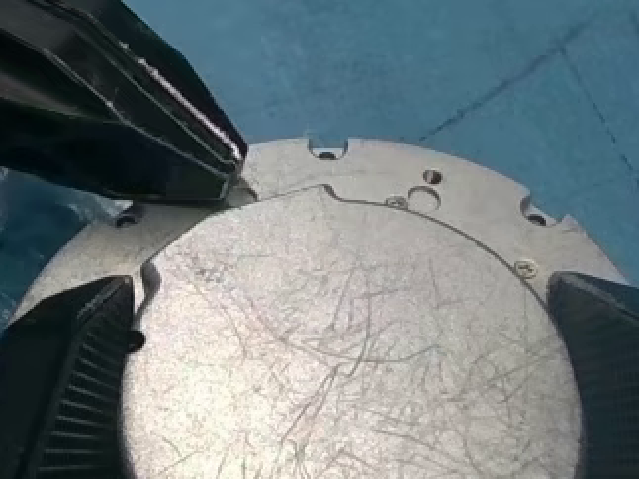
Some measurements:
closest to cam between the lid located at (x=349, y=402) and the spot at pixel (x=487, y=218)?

the lid located at (x=349, y=402)

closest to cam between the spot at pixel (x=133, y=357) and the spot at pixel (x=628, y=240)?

the spot at pixel (x=133, y=357)

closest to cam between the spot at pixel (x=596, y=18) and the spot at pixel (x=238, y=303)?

the spot at pixel (x=238, y=303)

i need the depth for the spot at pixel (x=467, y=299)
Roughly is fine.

~10 centimetres

